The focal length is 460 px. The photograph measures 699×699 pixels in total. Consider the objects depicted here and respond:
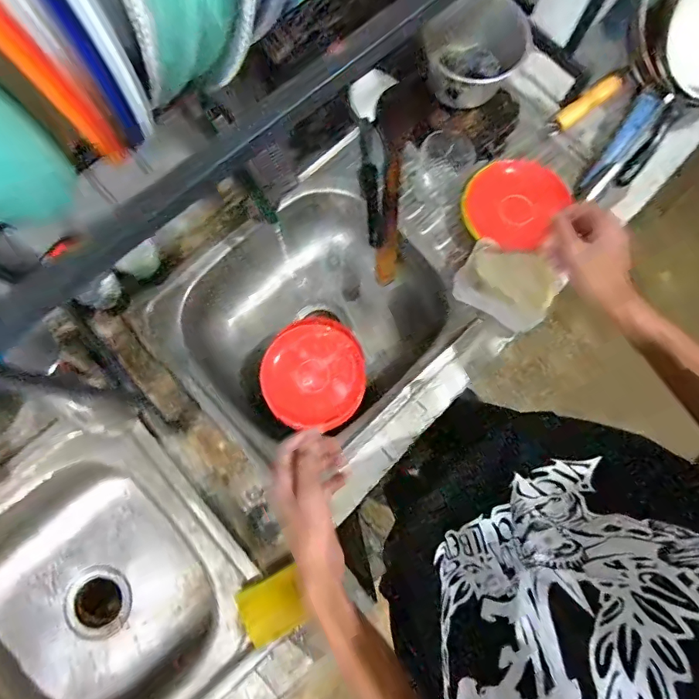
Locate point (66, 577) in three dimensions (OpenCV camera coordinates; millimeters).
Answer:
(-465, 374, 751)

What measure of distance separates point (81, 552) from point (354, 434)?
50.1cm

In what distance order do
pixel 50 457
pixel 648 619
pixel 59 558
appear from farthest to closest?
pixel 59 558
pixel 50 457
pixel 648 619

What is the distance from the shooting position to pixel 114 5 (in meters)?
0.190

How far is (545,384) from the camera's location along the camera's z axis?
0.691 m

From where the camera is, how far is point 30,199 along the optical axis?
0.210m

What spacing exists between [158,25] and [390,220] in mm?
569

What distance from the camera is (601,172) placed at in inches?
28.40

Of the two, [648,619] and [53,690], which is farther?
[53,690]

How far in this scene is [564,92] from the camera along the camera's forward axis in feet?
2.478

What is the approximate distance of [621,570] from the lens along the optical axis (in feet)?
0.919

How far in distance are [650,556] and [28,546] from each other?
85.4cm

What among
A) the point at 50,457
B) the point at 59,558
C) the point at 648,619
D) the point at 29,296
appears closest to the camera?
the point at 648,619

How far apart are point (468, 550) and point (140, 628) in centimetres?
64.8

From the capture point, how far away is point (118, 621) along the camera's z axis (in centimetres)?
76.5

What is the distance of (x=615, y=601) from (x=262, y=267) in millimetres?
688

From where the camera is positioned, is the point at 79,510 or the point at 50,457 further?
the point at 79,510

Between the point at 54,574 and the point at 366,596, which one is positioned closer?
the point at 366,596

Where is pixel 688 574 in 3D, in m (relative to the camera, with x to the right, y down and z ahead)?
(0.186, 0.123, 0.251)

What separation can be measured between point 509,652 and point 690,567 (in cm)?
13.3

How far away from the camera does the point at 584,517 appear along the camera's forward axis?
0.367 m

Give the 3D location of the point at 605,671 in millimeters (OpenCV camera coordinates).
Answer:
(129, 163, 232)

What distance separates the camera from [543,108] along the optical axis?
2.567ft
